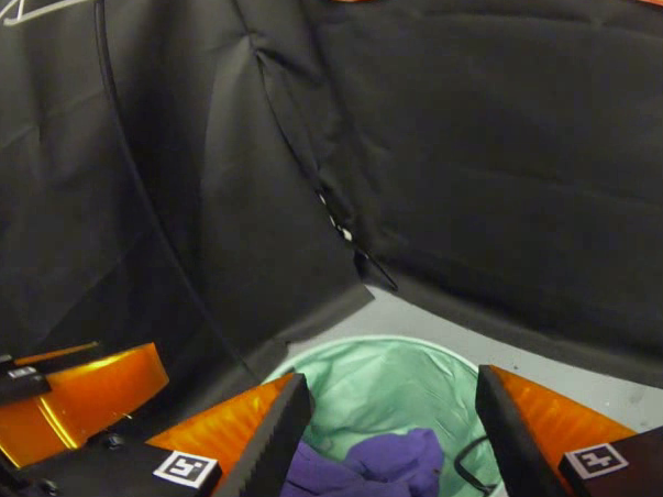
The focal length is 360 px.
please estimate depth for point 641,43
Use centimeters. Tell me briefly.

Measured from the camera, point 641,43 is 31.4 cm away.

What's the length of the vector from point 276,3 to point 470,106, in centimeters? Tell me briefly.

The vector from point 276,3 to point 470,106 has a length of 58.4 cm.

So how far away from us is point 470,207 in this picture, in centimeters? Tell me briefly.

Point 470,207 lies at roughly 76.6 cm from the camera.

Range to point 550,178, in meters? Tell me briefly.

The distance from the camera to point 550,178 is 0.596 m.

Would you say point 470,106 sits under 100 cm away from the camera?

Yes.

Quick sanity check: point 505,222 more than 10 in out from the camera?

Yes.

